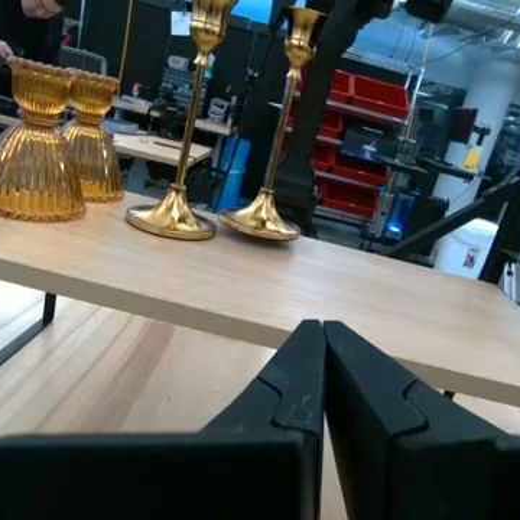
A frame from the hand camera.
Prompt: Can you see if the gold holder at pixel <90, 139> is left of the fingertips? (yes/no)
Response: yes

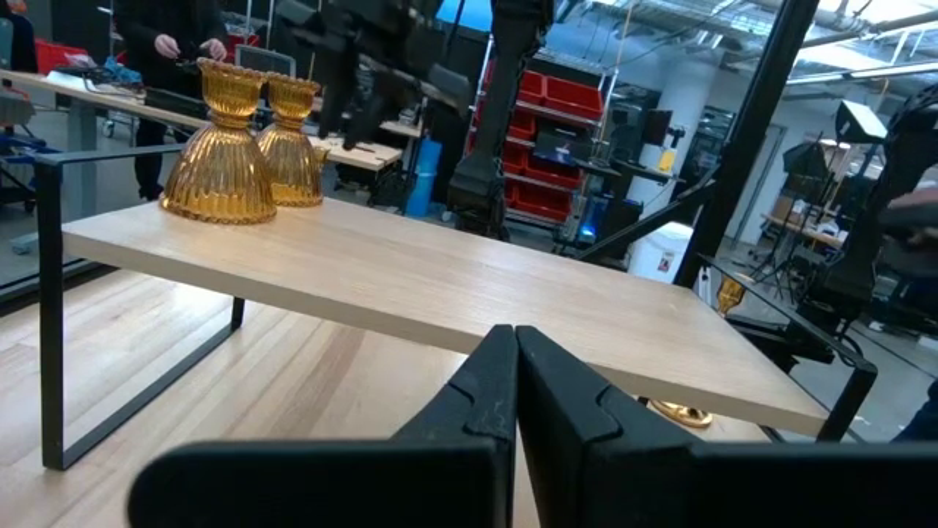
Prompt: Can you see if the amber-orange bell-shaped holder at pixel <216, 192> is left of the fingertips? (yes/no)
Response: yes

